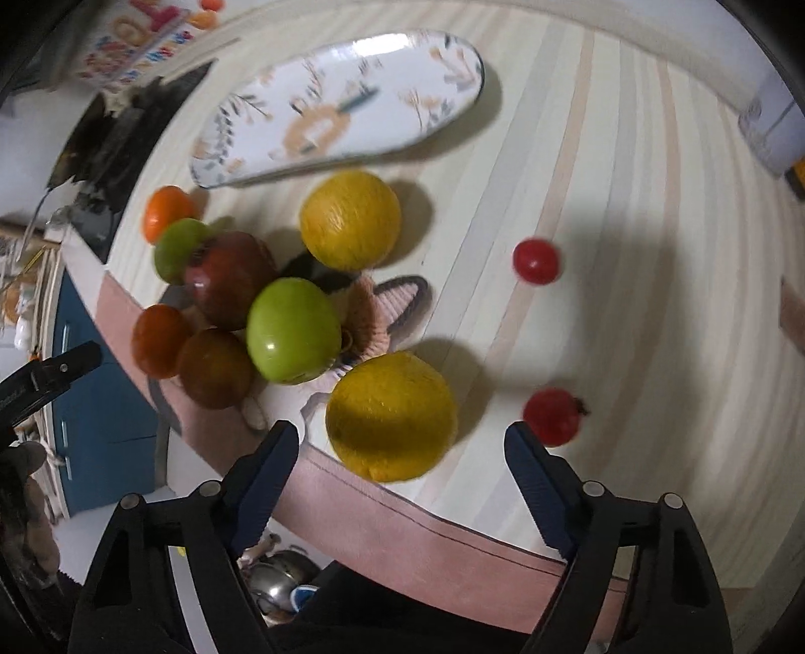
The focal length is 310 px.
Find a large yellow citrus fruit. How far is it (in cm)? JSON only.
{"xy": [392, 421], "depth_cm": 12.7}
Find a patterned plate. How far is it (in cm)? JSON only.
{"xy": [378, 94], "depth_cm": 19.1}
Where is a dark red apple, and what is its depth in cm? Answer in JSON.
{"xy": [227, 271], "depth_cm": 15.8}
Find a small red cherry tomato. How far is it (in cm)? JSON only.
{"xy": [535, 257], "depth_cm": 14.8}
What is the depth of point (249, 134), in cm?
22.6
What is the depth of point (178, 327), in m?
0.208
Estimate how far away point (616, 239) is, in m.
0.151
